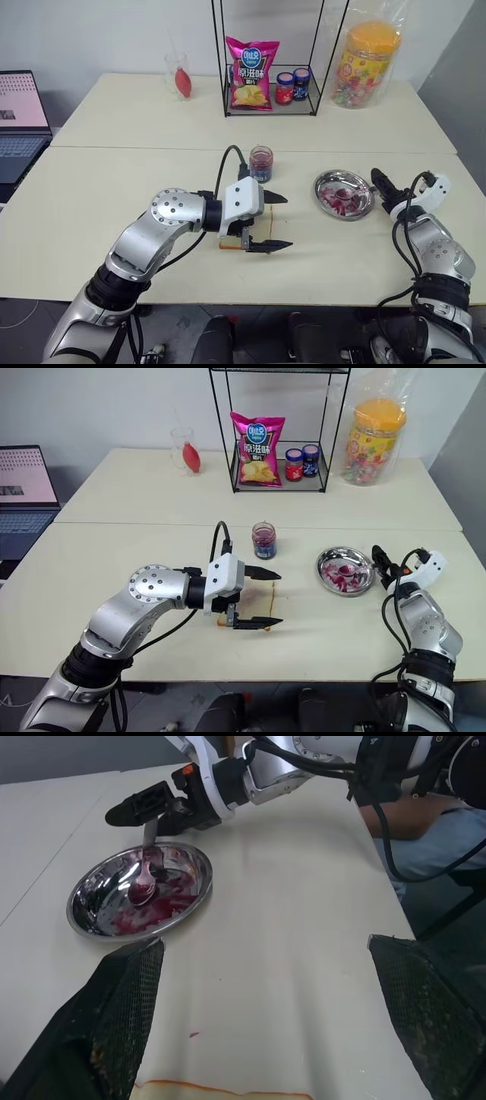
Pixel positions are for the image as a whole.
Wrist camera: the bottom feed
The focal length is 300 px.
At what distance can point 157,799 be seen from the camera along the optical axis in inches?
11.57

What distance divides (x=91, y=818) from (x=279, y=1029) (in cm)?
42.4

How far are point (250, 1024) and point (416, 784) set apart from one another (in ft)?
0.780

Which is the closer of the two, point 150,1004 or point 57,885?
point 150,1004

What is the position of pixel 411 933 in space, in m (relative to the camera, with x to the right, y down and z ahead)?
(0.133, 0.009, 0.232)

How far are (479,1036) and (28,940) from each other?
339mm

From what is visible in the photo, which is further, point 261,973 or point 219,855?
point 219,855

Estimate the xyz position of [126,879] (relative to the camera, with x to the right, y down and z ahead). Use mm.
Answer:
(-119, -43, 311)

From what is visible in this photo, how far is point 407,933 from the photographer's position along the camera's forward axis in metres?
0.231

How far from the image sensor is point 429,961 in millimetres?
71

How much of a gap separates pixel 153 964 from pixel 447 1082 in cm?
8.0

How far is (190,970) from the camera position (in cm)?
23.4

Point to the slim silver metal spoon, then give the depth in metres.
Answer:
[145,873], 0.314 metres

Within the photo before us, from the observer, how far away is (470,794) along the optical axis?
0.228 meters

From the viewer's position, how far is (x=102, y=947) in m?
0.263

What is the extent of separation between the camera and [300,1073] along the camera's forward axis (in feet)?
0.571

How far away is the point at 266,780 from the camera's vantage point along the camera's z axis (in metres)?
0.276

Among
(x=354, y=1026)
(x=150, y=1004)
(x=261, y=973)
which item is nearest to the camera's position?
(x=150, y=1004)
